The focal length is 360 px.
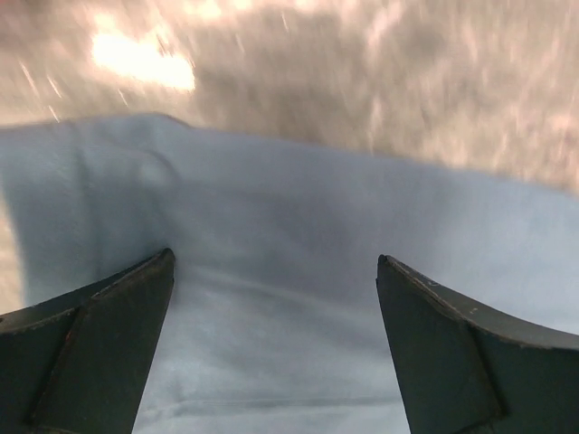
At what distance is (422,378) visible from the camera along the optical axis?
0.324 ft

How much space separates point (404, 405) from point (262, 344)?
0.267 ft

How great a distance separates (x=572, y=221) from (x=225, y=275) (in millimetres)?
178

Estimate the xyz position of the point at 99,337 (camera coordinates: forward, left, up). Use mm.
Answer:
(92, 50, -31)

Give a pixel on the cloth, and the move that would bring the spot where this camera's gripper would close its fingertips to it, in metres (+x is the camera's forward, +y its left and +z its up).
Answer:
(298, 271), offset (0.017, -0.011, -0.007)

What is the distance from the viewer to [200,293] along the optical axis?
16.3 cm

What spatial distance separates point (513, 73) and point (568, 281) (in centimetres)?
12.2

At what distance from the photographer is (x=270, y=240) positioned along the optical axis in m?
0.159

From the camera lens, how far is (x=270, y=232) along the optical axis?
15.8 cm

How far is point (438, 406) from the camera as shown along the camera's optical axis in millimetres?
88

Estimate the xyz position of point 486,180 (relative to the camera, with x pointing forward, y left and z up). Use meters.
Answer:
(0.165, -0.093, 0.018)

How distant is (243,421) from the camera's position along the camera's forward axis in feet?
0.634

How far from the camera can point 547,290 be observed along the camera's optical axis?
7.63 inches

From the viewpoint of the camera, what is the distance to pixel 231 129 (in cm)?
14.1

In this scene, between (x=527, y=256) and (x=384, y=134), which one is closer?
(x=384, y=134)

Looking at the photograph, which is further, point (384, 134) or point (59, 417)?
point (384, 134)

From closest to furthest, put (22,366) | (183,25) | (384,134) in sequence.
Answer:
(22,366), (183,25), (384,134)

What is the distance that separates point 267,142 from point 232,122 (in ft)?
0.051
